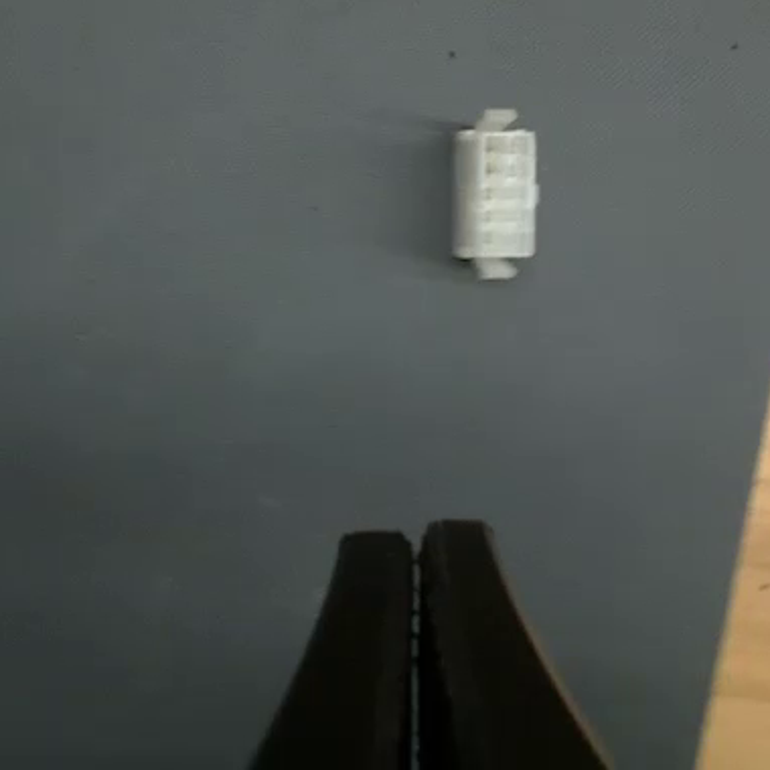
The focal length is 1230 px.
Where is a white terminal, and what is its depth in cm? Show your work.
Pixel: (497, 191)
Opposite edges: (496, 110), (496, 278)
Apparent size = 278 - 110 = 168 px
True size ≈ 3.2 cm
Depth = focal length × true size / apparent size = 1230 × 3.2 / 168 = 23.4 cm
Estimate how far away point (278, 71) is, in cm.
23.5
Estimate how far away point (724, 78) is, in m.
0.24
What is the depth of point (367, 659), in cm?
9.1
